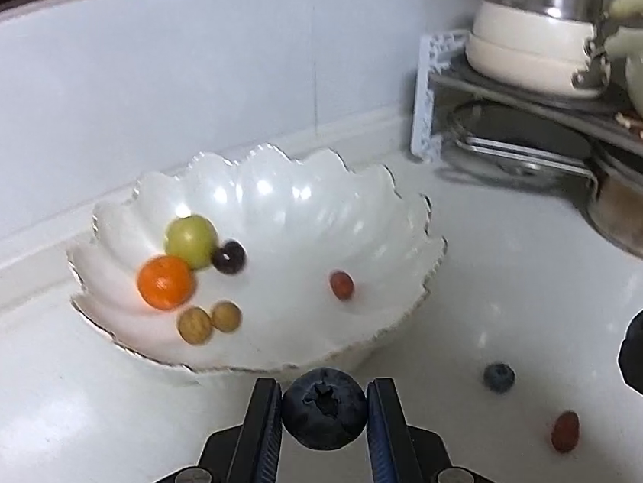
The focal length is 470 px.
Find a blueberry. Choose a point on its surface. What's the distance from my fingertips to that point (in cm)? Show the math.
Where the fingertips would meet: at (322, 394), depth ~ 13.1 cm
Blueberry: at (325, 416), depth ~ 11.5 cm
Forward = object depth - fingertip depth = 11.5 - 13.1 = -1.6 cm
Right of the fingertips ~ 0.1 cm
Down from the fingertips ~ 0.2 cm
Distance = sqrt(forward**2 + right**2 + down**2) = sqrt((-1.6)**2 + 0.1**2 + 0.2**2) = 1.6 cm
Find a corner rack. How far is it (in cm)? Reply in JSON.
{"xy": [596, 128], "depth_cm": 39.2}
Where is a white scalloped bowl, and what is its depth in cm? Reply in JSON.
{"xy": [390, 212], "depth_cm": 40.4}
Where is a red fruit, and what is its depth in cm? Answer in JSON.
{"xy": [563, 432], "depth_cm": 26.7}
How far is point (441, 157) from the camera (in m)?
0.61
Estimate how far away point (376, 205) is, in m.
0.42
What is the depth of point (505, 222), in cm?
48.8
